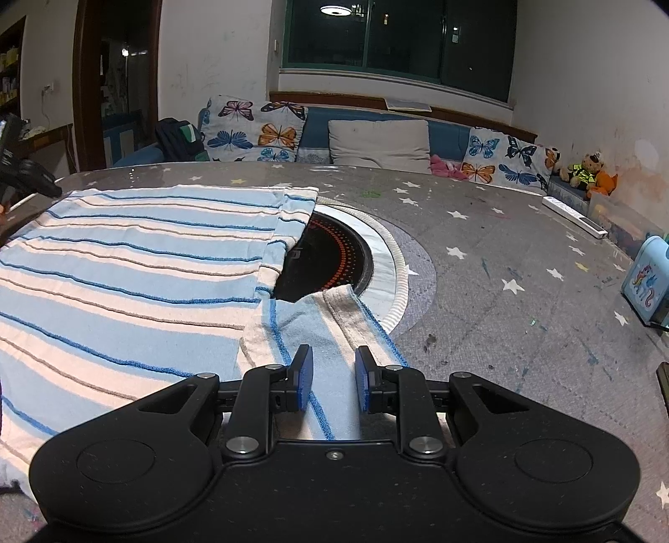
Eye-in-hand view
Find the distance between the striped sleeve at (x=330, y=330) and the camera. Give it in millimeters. The camera is 168 millimeters from the striped sleeve at (x=330, y=330).
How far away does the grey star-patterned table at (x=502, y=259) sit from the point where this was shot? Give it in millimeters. 306 millimeters or so.
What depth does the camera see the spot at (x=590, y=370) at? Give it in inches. Roughly 6.8 inches from the viewpoint.
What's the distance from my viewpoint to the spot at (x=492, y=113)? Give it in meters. Looks like 2.287 meters.
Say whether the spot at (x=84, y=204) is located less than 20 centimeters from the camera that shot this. Nope
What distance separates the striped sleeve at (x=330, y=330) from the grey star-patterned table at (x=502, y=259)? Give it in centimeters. They're about 23.4 centimeters apart.
